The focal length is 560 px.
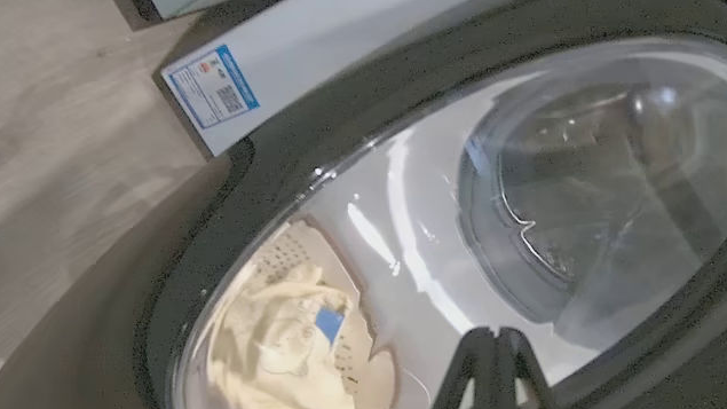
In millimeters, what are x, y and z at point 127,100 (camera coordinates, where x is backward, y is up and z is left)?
(-703, 112, 253)

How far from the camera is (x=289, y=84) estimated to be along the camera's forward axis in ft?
1.954

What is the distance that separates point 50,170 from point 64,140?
0.114 feet

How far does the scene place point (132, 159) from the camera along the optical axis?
694 mm

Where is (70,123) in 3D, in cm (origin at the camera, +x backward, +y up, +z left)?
(-65.6, 8.0, 29.1)

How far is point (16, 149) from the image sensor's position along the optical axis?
24.26 inches

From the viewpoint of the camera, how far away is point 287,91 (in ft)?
1.975

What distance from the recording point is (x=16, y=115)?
0.623m

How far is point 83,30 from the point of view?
683 mm

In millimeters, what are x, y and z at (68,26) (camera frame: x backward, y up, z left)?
(-673, 181, 298)

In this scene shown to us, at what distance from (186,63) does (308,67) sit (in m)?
0.168

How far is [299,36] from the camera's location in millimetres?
556

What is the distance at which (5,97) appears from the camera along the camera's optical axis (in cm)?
61.9

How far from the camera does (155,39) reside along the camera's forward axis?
714mm
